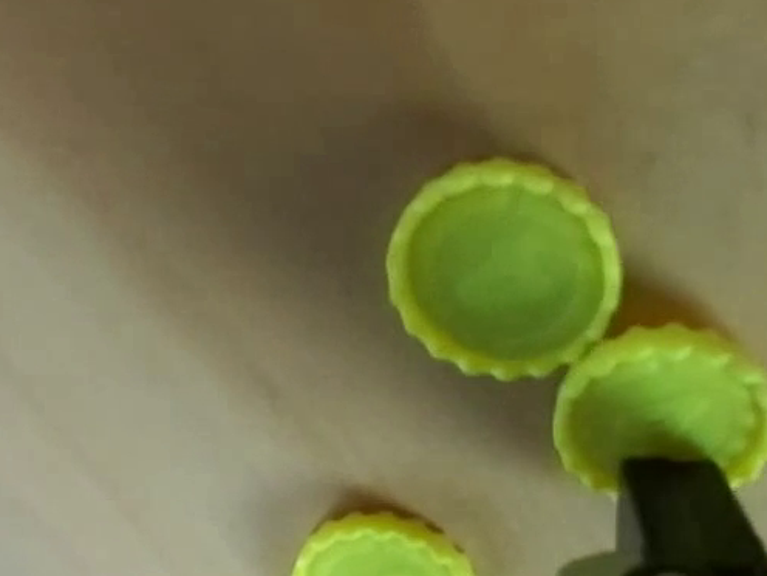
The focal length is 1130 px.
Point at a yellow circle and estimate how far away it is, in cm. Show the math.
Pixel: (504, 273)
Endpoints: (401, 217), (608, 321)
Apparent span = √((608 − 401)² + (321 − 217)²) = 232 px
Actual span ≈ 3.1 cm
Distance from the camera = focal length × actual span ÷ apparent span = 1130 × 3.1 ÷ 232 = 15.1 cm
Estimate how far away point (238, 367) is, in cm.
17.5
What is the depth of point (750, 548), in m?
0.139
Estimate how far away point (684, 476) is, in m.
0.159
